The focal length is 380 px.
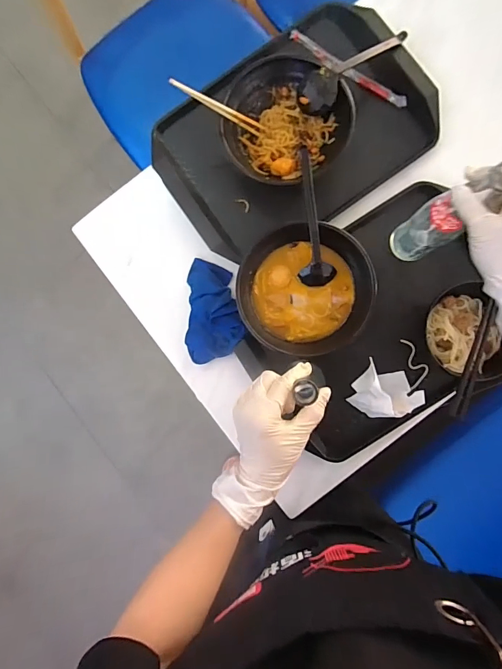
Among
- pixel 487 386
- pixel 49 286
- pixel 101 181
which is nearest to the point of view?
pixel 487 386

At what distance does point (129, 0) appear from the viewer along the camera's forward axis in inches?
61.09

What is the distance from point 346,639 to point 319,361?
0.42 meters

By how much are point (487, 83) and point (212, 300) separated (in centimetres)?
55.7

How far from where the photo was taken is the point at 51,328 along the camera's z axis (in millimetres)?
1337

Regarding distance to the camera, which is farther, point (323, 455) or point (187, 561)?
point (323, 455)

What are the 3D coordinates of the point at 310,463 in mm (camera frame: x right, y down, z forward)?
(95, 204, 601)

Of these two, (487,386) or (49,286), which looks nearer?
(487,386)

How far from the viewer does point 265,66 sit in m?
0.55

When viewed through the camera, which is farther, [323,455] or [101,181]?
[101,181]

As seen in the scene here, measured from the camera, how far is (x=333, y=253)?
57.0cm

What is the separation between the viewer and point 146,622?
1.099 ft

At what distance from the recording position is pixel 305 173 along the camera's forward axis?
1.753 feet

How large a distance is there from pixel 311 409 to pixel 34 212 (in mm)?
1569

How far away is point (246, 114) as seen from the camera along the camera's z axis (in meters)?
0.59

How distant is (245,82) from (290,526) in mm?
672

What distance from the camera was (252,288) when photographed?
56.6 centimetres

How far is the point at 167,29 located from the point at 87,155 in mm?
653

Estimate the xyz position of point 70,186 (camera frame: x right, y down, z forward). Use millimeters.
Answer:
(-722, -592, 1517)

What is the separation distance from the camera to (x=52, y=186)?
1.51m

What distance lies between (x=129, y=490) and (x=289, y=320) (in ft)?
3.70

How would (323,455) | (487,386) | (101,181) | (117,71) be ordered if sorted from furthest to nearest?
(101,181)
(117,71)
(487,386)
(323,455)

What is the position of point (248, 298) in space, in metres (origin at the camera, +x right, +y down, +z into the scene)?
(-0.004, -0.053, 0.559)
